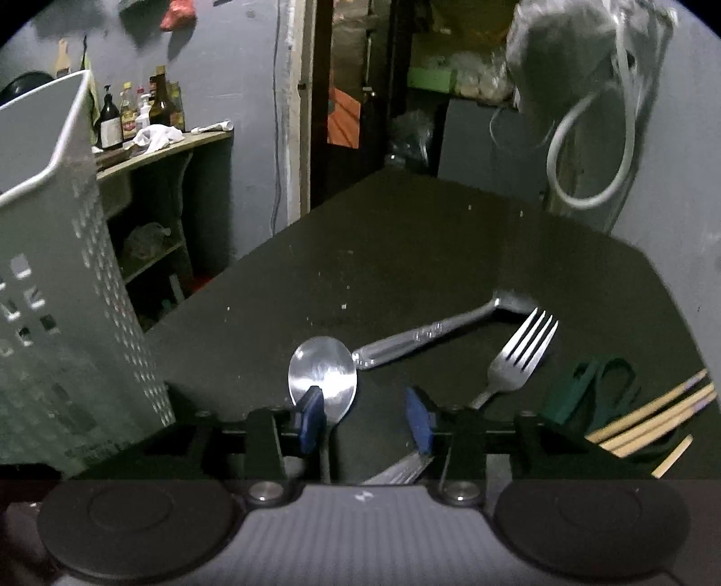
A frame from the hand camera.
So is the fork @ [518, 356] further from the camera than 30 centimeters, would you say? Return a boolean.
false
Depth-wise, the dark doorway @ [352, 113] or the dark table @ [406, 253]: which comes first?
the dark table
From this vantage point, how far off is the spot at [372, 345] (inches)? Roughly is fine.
around 8 inches
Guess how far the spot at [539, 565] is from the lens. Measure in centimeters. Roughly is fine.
around 4 centimeters
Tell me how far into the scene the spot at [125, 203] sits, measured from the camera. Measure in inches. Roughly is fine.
around 29 inches
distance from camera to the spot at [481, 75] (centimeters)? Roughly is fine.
around 137 centimeters
